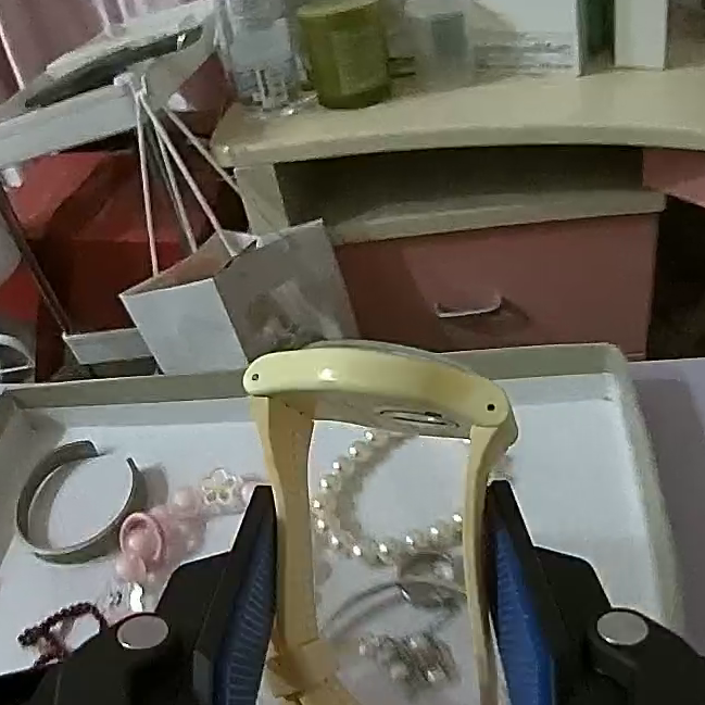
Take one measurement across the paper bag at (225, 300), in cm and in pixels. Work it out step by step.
Actual size ~ 19.4 cm
Opposite edges: (136, 326), (338, 268)
Size in pixels = sqrt((338 - 136)**2 + (326 - 268)**2) = 210 px
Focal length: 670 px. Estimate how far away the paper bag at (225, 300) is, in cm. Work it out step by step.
Distance from the camera = focal length * actual size / size in pixels = 670 * 19.4 / 210 = 61.9 cm
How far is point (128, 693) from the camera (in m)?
0.065
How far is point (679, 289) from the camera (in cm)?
82.4
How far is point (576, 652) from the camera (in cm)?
7.5
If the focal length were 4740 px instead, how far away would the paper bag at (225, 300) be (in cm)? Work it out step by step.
Distance from the camera = focal length * actual size / size in pixels = 4740 * 19.4 / 210 = 437.9 cm
